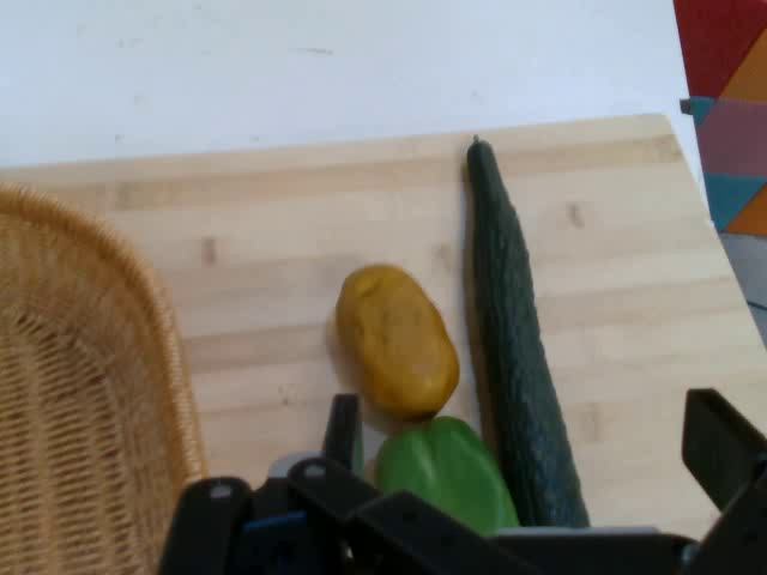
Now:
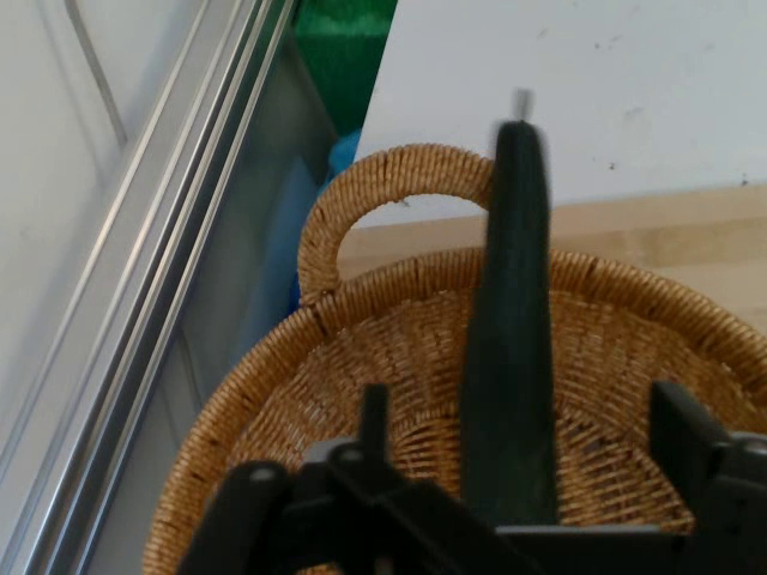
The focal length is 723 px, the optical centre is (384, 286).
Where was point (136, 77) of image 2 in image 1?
out of view
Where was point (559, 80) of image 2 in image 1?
[86, 68]
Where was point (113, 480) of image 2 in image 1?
out of view
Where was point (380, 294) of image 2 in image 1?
out of view
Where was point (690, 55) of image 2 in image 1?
[191, 58]
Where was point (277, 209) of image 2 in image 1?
out of view
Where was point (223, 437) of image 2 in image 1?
out of view
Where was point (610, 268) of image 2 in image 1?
[39, 198]
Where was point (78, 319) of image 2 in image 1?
out of view
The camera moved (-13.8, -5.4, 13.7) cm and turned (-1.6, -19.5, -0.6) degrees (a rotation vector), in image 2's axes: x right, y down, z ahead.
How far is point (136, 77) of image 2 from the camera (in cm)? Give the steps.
In image 1: out of view, so can't triangulate
Depth by eye ≈ 58.1 cm
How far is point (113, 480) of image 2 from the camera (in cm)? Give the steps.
In image 1: out of view, so can't triangulate
Depth by eye ≈ 48.9 cm
